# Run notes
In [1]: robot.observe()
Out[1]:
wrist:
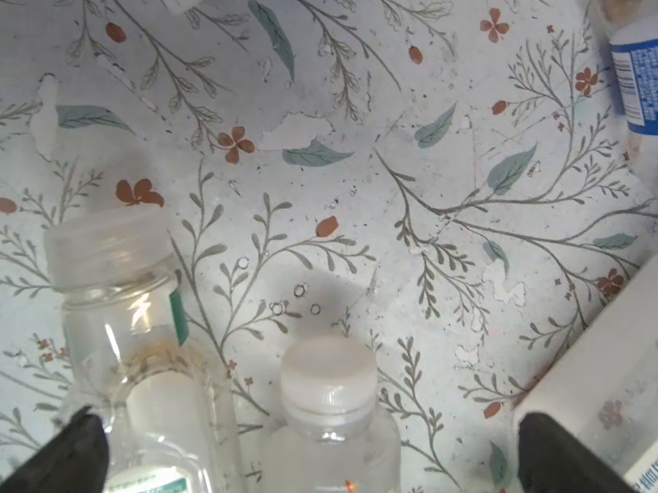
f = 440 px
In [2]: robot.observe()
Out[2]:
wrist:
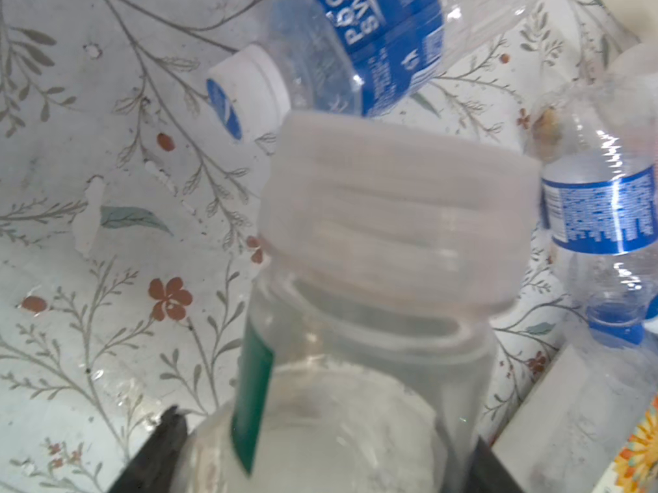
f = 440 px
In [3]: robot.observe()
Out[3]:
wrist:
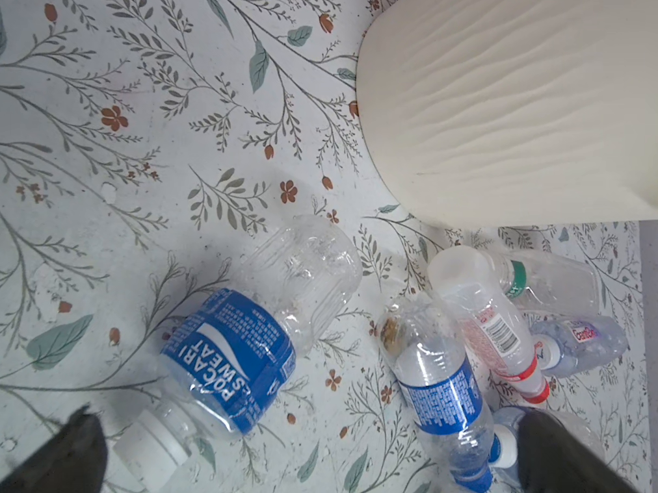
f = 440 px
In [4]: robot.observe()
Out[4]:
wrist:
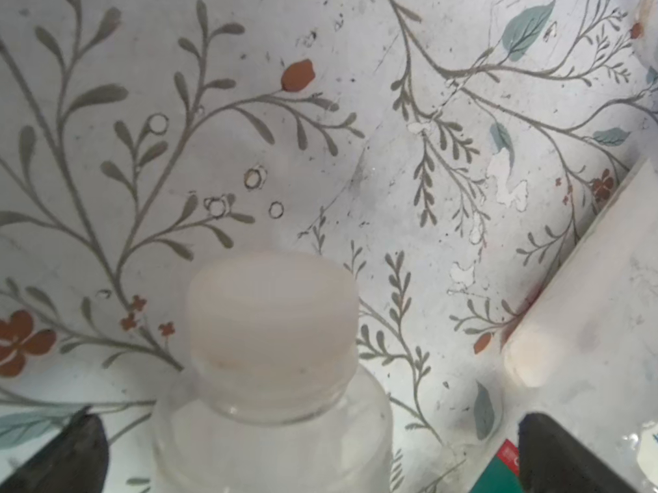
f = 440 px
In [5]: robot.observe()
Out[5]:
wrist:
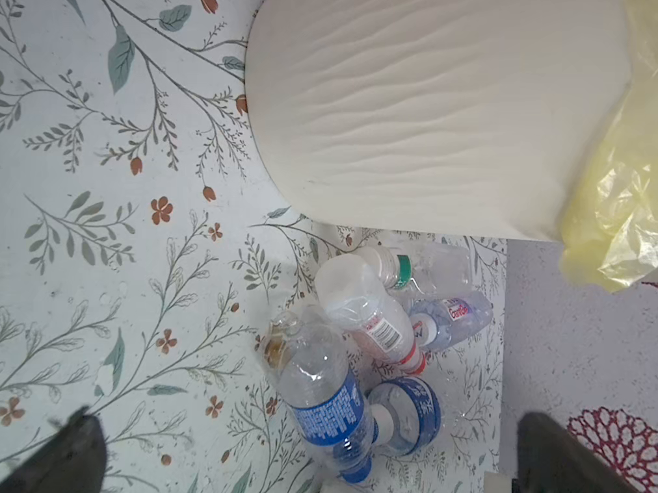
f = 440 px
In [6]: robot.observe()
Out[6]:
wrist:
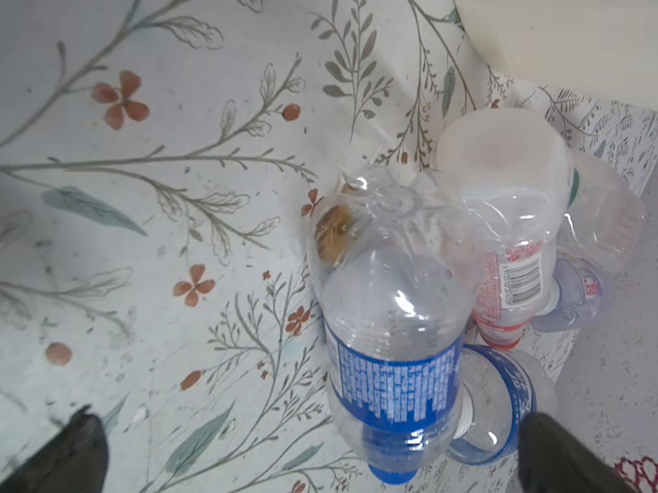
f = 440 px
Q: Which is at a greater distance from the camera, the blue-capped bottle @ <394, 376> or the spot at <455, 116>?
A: spot at <455, 116>
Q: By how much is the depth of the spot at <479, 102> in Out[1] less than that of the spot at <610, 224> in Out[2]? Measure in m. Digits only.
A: 0.042
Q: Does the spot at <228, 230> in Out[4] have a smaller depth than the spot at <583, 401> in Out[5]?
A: yes
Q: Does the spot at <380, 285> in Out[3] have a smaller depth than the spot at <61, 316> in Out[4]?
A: no
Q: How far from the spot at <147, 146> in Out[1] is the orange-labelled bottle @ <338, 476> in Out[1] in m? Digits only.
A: 0.141
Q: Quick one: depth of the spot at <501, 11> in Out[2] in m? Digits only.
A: 0.191
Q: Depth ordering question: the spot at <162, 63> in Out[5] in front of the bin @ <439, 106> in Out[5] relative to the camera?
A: no
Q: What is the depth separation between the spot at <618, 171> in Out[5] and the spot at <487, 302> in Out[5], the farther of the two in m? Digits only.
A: 0.417
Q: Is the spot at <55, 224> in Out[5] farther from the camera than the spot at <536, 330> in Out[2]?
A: no
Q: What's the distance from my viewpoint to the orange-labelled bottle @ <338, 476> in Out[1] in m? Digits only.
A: 0.170
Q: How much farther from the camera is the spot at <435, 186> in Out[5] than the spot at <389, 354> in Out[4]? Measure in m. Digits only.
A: 0.100
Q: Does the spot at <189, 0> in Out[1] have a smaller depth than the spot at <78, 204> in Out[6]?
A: no
